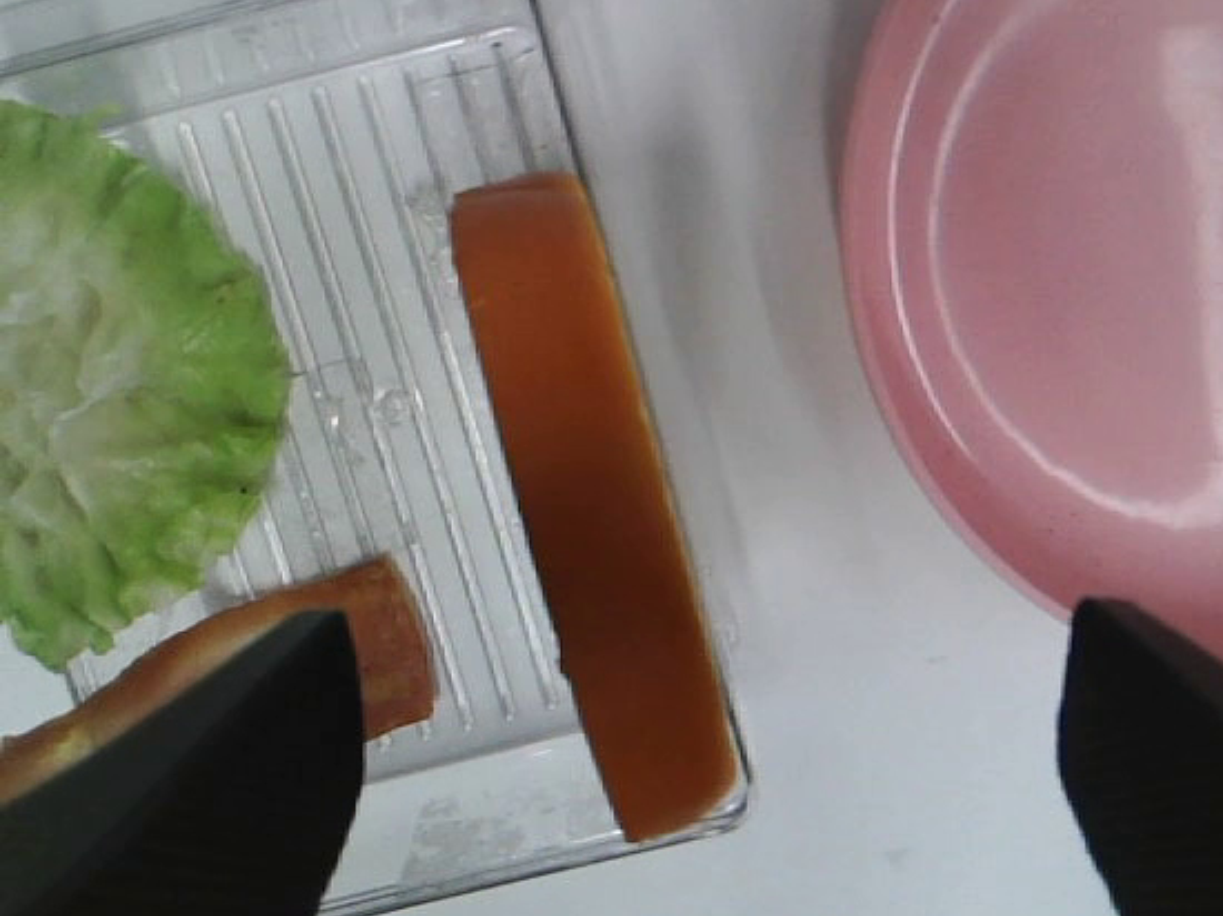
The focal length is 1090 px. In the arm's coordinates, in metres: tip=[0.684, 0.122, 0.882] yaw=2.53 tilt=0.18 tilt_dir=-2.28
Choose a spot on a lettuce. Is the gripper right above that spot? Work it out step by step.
Lettuce: at (145, 376)
Spot straight below the gripper: (701, 611)
Gap right in the picture ≈ -0.124 m
Gap up in the picture ≈ 0.008 m
Picture right, in the arm's axes = (cos(yaw), sin(yaw)) = (cos(2.53), sin(2.53)) = (-0.819, 0.574)
Picture up, in the arm's axes = (-sin(yaw), cos(yaw)) = (-0.574, -0.819)
Move = gap right × picture right + gap up × picture up = -0.124 × (-0.819, 0.574) + 0.008 × (-0.574, -0.819) = (0.097, -0.078) m
Target = tip + move = (0.684, 0.122) + (0.097, -0.078) = (0.781, 0.044) m
Distance to move = √(0.097² + (-0.078)²) = 0.124 m
Lined up (within 0.02 m)? 0.124 ≥ 0.02, so no
